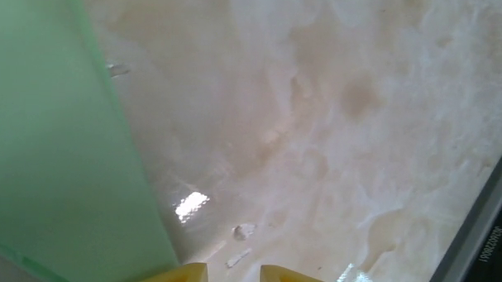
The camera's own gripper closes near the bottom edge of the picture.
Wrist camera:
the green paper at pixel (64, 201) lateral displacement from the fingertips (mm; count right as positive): -44
